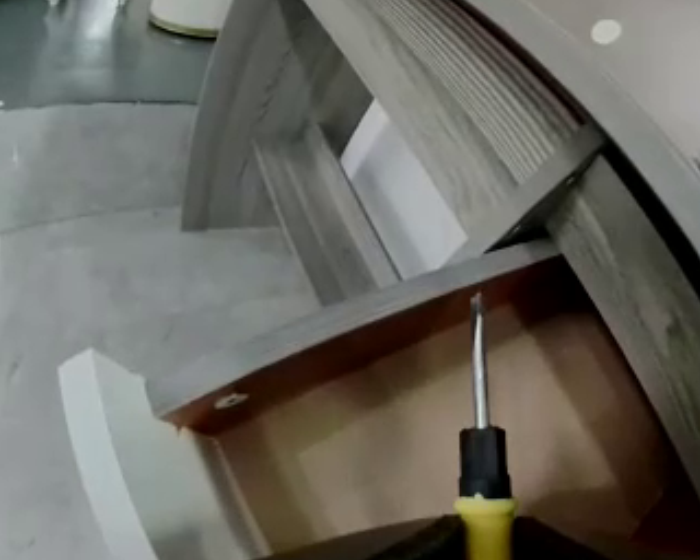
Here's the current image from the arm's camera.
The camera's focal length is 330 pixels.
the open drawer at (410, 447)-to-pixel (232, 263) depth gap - 73.0 cm.
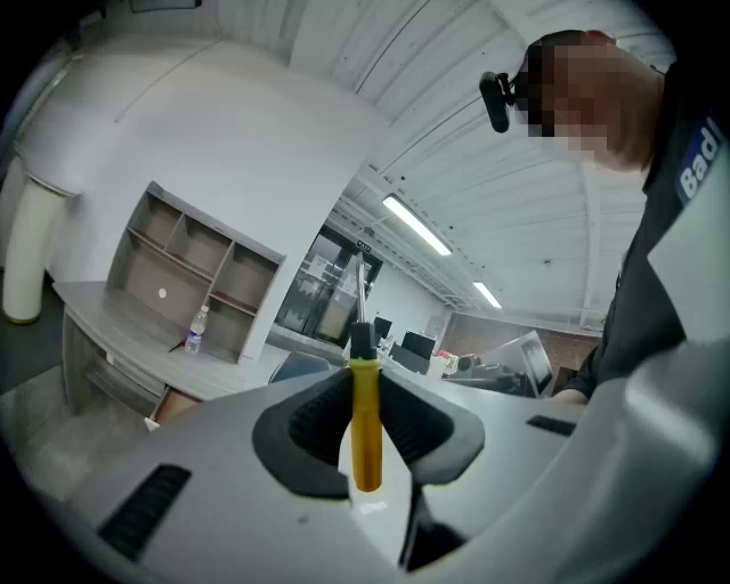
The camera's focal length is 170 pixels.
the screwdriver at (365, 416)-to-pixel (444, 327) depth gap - 490.7 cm.
